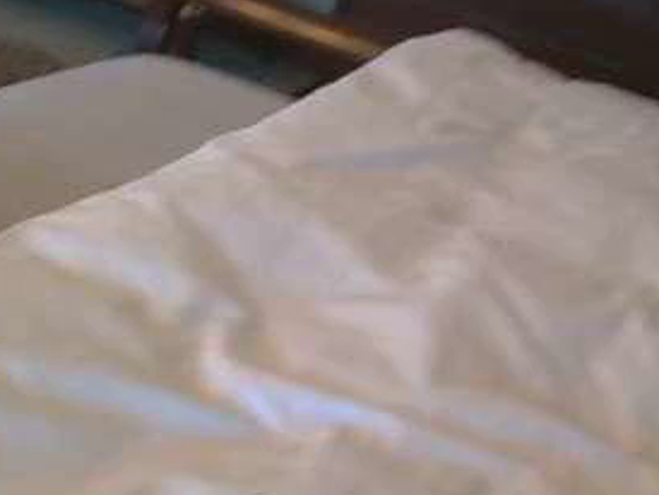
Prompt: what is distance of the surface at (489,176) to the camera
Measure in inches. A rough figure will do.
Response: 38 in

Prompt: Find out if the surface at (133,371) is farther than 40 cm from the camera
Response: yes

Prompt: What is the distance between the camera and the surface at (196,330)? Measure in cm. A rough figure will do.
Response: 55 cm

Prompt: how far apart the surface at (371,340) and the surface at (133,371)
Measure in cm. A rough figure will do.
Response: 16 cm

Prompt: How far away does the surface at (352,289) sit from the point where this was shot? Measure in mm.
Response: 636 mm

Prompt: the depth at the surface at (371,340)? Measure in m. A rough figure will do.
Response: 0.58 m

